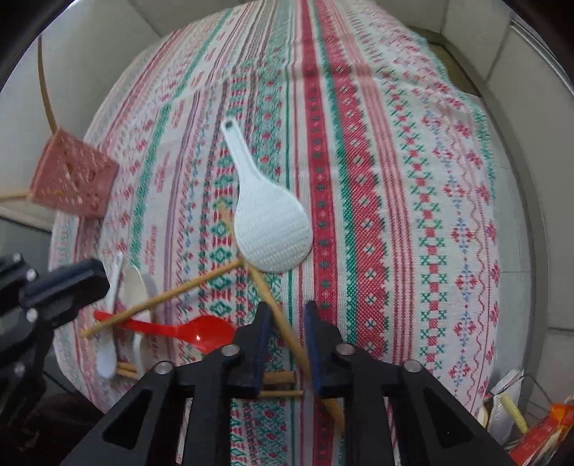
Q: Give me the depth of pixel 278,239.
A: Estimated at 5.1 in.
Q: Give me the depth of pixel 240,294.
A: Estimated at 5.4 in.
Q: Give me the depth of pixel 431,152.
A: Estimated at 4.8 in.
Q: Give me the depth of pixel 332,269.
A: Estimated at 5.1 in.
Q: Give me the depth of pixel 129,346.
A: Estimated at 6.0 in.
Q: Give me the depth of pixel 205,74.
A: Estimated at 7.6 in.
